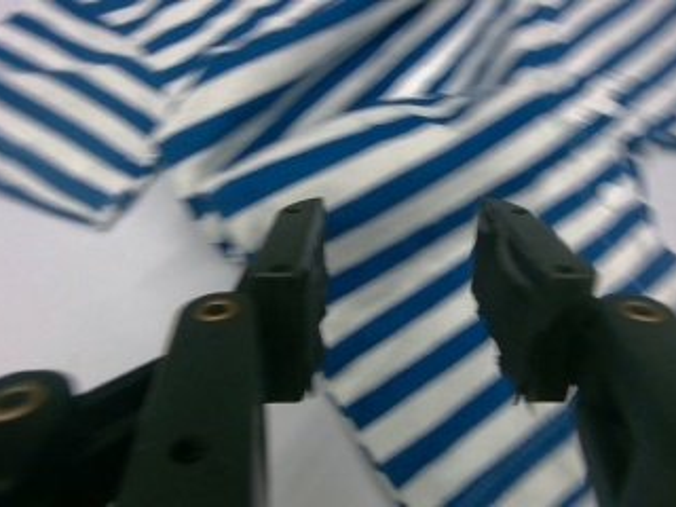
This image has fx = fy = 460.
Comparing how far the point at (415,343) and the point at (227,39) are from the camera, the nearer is the point at (415,343).
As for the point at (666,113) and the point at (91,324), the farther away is the point at (666,113).
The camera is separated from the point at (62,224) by 17.5 cm.
